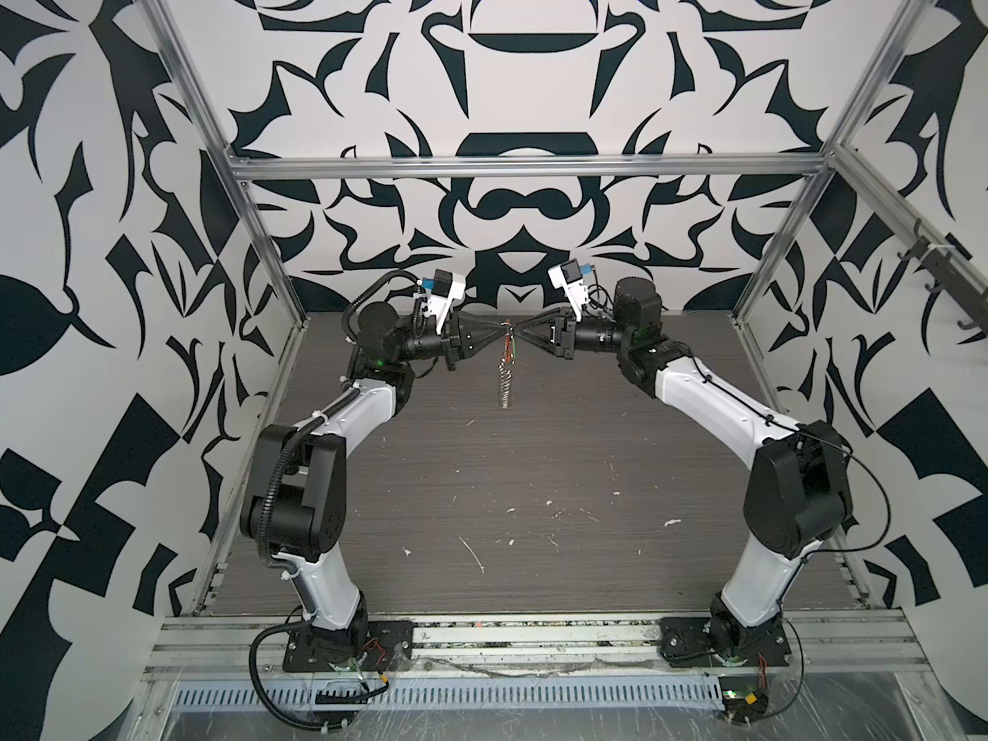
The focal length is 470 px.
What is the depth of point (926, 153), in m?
0.751
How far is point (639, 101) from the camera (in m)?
0.887
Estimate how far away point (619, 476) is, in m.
0.950
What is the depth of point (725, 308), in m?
1.286
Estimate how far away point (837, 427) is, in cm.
94.3
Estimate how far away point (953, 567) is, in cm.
69.3
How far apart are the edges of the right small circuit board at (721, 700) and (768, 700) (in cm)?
7.0
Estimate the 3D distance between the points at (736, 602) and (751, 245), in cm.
82.8
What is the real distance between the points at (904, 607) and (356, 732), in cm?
90.6
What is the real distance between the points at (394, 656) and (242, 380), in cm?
65.0
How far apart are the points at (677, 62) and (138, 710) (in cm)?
137.2
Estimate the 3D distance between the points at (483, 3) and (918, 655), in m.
1.271
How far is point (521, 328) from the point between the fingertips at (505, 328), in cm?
2.6
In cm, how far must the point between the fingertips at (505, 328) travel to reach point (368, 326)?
21.7
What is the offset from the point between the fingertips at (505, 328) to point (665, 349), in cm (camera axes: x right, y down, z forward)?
22.9, 3.6, -8.7
